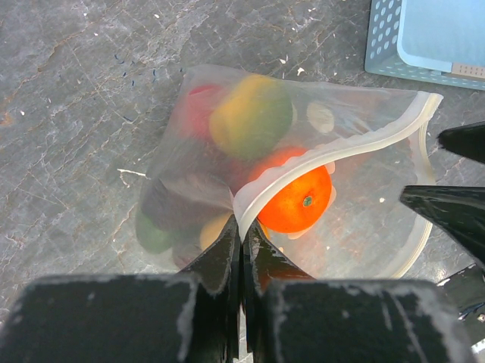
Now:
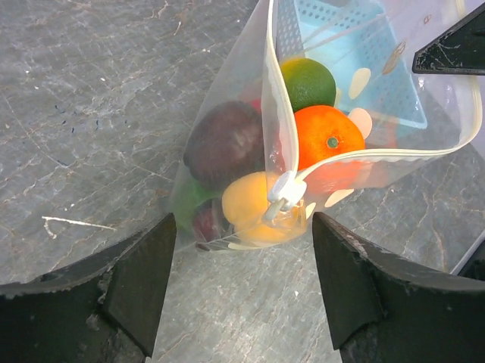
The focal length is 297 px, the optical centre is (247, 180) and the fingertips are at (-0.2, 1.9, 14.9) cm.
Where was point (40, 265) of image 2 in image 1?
[121, 207]
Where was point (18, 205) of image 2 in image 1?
[99, 158]
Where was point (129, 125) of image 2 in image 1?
[185, 73]
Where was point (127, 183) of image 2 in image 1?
[183, 138]
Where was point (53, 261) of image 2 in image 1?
[129, 205]
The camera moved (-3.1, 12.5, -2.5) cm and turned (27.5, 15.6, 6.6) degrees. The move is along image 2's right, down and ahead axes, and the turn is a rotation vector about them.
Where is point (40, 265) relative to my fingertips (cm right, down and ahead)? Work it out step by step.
Match in image 1: (121, 207)
Lens distortion: small
Corrected for the turn = (121, 207) rotated by (-27.5, -15.6, -6.6) degrees = (-20, 425)
Parallax in y = 425 - 265 = 160 px
Pixels from centre = 425 - 180 = 245 px
Depth = (focal length · move down - pixels from centre · move ahead) / parallax = (297 · 12.5 - 245 · (-2.5)) / 160 = (3712.5 - (-612.5)) / 160 = 4325 / 160 = 27.0 cm
Right of the camera ≈ -19.1 cm
Down from the camera ≈ 7.8 cm
From the fingertips = (right, down, depth) - fingertips = (-19.1, 7.8, 27.0) - (-0.2, 1.9, 14.9) = (-18.9, 5.9, 12.1) cm
If I closed now, would that point be between the fingertips? no
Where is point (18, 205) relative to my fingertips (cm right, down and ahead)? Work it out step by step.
Match in image 1: (99, 158)
Lens distortion: small
Corrected for the turn = (99, 158) rotated by (-27.5, -15.6, -6.6) degrees = (-42, 351)
Parallax in y = 351 - 205 = 146 px
Pixels from centre = 351 - 180 = 171 px
Depth = (focal length · move down - pixels from centre · move ahead) / parallax = (297 · 12.5 - 171 · (-2.5)) / 146 = (3712.5 - (-427.5)) / 146 = 4140 / 146 = 28.4 cm
Right of the camera ≈ -22.2 cm
Down from the camera ≈ 2.4 cm
From the fingertips = (right, down, depth) - fingertips = (-22.2, 2.4, 28.4) - (-0.2, 1.9, 14.9) = (-22.0, 0.5, 13.5) cm
If I closed now, would that point be between the fingertips? no
